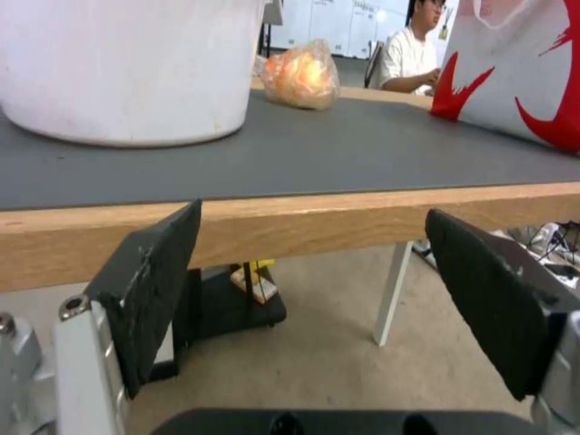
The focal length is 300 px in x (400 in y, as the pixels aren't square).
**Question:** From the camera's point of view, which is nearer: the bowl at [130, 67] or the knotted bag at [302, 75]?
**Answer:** Should be the bowl.

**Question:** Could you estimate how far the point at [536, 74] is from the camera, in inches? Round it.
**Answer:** That's 16 in.

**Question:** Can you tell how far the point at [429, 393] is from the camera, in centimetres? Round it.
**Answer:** Somewhere near 109 cm.

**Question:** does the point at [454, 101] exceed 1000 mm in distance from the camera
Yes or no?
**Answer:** no

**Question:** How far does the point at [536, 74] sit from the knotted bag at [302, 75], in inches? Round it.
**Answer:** Estimated: 13 in.

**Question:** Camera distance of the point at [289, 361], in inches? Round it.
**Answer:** That's 44 in.

